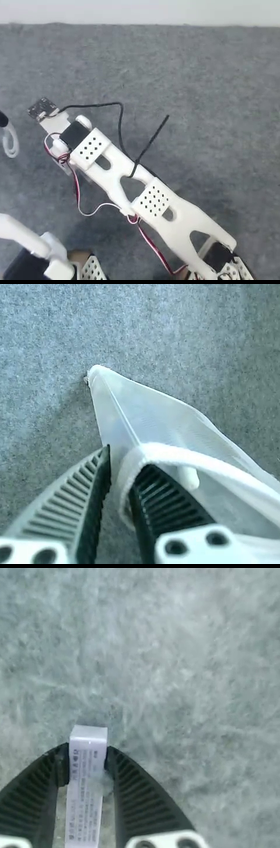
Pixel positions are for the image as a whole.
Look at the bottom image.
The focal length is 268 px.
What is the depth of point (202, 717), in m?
0.129
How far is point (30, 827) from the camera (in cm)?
8.3
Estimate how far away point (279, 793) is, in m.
0.137
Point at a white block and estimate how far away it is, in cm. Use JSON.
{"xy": [85, 773], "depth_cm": 12.0}
